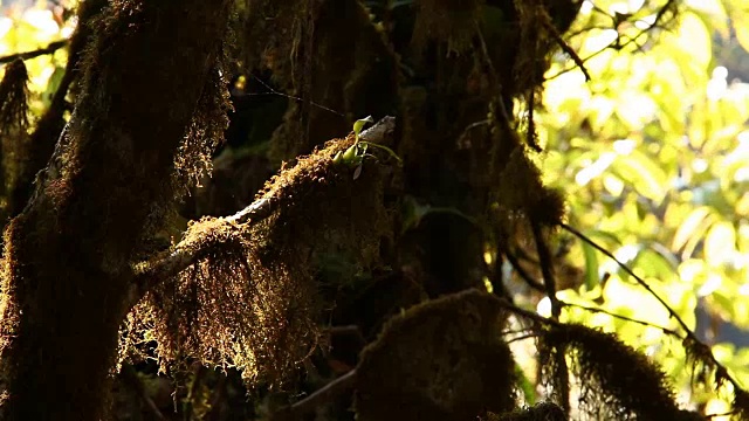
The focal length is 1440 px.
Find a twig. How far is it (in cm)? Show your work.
Location: (242, 216)
Opposite edges: (128, 298), (394, 121)
Size in pixels = sqrt((394 - 128)^2 + (298 - 121)^2) = 320 px
Real size: about 42.8 cm
Depth = focal length * real size / size in pixels = 1440 * 42.8 / 320 = 192.6 cm
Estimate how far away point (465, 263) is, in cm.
306.4
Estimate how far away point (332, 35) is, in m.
2.745
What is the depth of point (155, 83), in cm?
177.1
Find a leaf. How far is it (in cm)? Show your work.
Location: (590, 267)
Opposite edges: (588, 243), (591, 290)
Size in pixels = sqrt((591 - 588)^2 + (290 - 243)^2) = 47 px
Real size: about 11.2 cm
Depth = focal length * real size / size in pixels = 1440 * 11.2 / 47 = 343.1 cm
